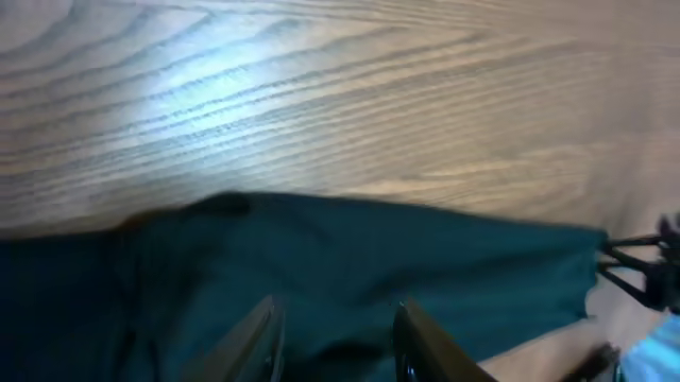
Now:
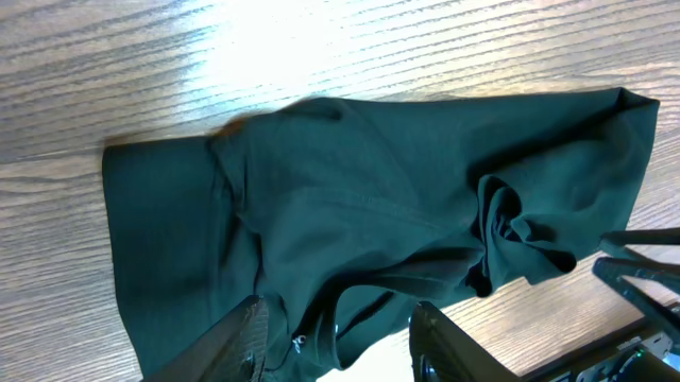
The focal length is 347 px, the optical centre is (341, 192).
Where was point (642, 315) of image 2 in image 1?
[583, 360]
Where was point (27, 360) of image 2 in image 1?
out of view
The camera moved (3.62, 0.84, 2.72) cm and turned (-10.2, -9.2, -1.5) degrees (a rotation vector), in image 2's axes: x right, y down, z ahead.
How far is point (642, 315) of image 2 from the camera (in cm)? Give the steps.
Match in image 1: (583, 360)
Lens distortion: small
Corrected for the turn = (583, 360) rotated by (10.2, 9.2, 1.5) degrees = (650, 313)
Parallax in x = 650 − 642 = 8 px, too small to triangulate
Depth by eye ≈ 50.3 cm
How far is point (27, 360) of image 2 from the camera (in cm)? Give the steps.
Match in image 1: out of view, so can't triangulate
Depth by eye ≈ 21.1 cm
